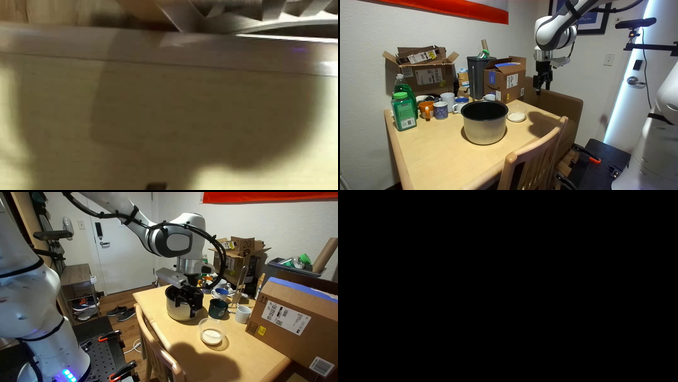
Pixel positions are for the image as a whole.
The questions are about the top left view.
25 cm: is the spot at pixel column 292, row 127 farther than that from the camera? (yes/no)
Yes.
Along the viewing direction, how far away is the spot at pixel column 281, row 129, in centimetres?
That's 38.7 cm.
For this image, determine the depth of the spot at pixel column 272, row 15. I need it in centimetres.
Roughly 53.7 cm from the viewpoint.
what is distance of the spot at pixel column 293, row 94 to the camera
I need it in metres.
0.381 m or so.
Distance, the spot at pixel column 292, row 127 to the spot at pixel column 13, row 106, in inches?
About 9.5 in.
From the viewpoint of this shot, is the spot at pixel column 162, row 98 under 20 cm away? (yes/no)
No.
